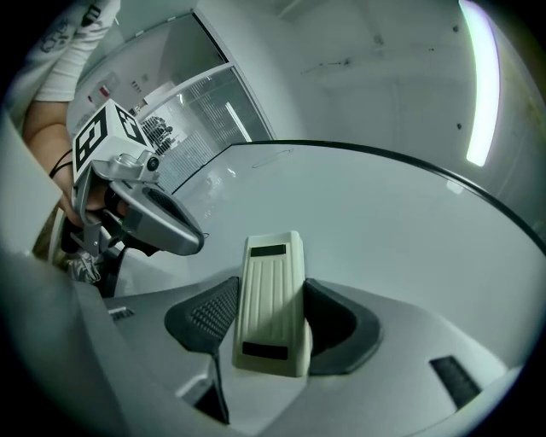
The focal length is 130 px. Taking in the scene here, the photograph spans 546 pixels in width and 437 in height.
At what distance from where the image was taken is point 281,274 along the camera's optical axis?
0.09 meters

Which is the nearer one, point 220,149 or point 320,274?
point 320,274

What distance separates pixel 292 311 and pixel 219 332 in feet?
0.16

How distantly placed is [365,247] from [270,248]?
3.66 inches

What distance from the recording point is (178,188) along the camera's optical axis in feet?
1.93

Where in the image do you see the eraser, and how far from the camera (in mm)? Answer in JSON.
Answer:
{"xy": [271, 303], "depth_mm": 80}

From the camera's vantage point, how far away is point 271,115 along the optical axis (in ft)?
4.30

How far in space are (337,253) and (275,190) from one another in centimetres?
14.5

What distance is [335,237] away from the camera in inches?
5.05

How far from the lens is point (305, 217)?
16.0 cm

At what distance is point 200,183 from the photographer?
17.52 inches

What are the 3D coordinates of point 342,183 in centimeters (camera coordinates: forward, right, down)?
(16.9, 9.8, -4.9)

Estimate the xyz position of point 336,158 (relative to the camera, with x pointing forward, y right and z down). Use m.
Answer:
(0.207, 0.113, -0.107)

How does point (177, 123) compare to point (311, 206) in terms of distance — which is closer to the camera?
point (311, 206)

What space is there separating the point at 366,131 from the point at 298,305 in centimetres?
249.4

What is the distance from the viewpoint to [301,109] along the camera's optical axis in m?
1.46

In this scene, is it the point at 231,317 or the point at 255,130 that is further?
the point at 255,130

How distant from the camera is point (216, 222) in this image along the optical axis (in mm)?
235
